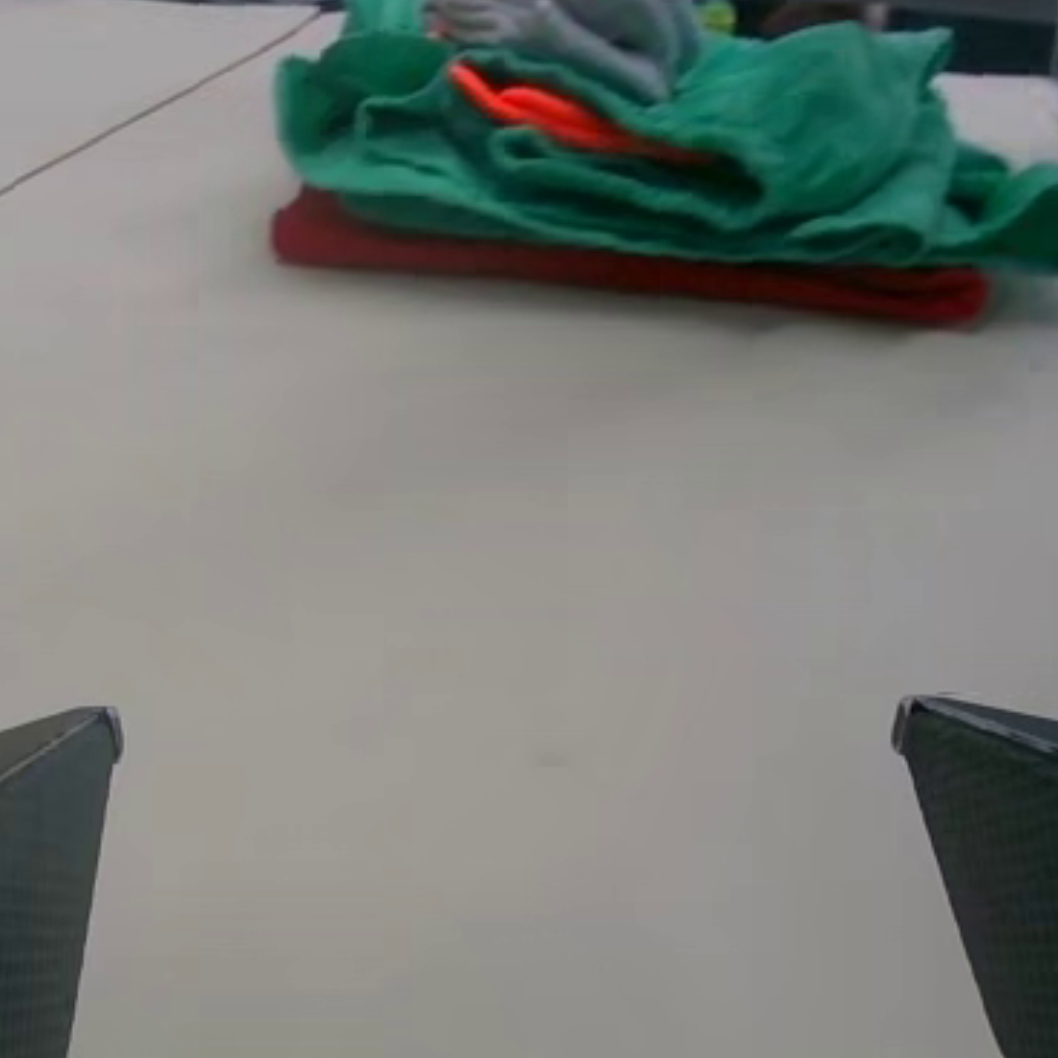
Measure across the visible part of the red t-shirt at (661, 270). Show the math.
True size: about 23.0 cm
Opposite edges: (273, 224), (980, 309)
Size in the image = sqrt((980 - 273)^2 + (309 - 224)^2) = 712 px
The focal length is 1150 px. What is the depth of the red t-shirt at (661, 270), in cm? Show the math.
Depth = focal length * true size / size in the image = 1150 * 23.0 / 712 = 37.1 cm
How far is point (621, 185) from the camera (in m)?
0.35
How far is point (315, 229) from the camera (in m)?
0.39
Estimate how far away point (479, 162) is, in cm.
36.7
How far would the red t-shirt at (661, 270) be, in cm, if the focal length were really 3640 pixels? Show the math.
Depth = focal length * true size / size in the image = 3640 * 23.0 / 712 = 117.6 cm
